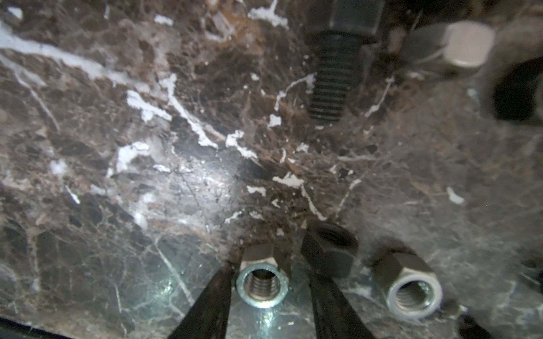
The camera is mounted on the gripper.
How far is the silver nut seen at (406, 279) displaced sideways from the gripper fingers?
Right by 5.7 centimetres
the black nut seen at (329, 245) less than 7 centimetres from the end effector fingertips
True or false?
True
